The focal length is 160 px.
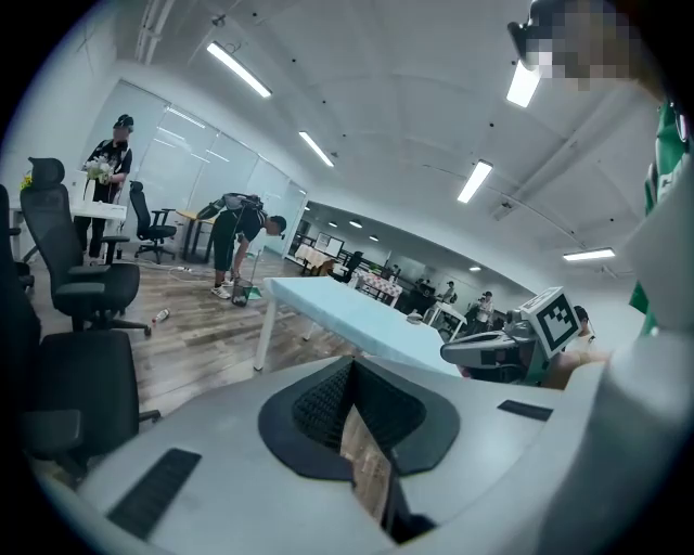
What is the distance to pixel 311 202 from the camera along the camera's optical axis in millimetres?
4889

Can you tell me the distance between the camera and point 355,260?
12.814 ft

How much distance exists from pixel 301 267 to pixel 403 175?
3981mm

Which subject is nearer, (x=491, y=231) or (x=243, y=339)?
(x=243, y=339)

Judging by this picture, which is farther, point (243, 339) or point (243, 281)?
point (243, 281)

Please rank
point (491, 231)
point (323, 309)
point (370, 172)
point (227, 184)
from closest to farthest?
point (323, 309) → point (227, 184) → point (491, 231) → point (370, 172)

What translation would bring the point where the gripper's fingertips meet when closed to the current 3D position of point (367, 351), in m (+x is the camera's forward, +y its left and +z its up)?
(0.661, -0.076, -0.321)

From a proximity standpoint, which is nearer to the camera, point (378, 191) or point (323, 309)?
point (323, 309)

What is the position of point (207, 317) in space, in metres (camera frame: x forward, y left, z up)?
(1.264, 1.372, -0.390)

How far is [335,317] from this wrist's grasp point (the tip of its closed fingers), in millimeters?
736

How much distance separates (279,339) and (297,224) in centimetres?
434.1

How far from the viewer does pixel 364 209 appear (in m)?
4.26

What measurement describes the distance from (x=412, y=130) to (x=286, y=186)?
11.015 ft

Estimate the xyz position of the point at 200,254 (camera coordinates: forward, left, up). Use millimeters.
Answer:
(2444, 2831, 427)

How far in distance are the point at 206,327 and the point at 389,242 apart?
502.6 cm

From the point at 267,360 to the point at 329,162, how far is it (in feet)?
13.29

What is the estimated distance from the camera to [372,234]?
537.3cm

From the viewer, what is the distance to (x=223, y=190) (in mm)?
2595

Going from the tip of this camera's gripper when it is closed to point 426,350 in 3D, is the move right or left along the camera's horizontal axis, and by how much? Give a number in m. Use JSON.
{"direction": "right", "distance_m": 0.427}

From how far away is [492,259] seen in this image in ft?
10.71

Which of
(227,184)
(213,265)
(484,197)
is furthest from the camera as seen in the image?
(484,197)

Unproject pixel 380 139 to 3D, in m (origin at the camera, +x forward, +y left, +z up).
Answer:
(2.985, -0.663, 3.061)

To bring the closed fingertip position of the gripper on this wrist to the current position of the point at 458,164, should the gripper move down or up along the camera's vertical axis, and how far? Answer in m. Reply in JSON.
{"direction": "up", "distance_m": 2.298}

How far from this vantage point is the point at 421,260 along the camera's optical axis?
15.896 feet

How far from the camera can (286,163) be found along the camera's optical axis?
11.790ft

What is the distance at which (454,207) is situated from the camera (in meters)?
3.51

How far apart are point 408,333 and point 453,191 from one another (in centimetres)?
413.4
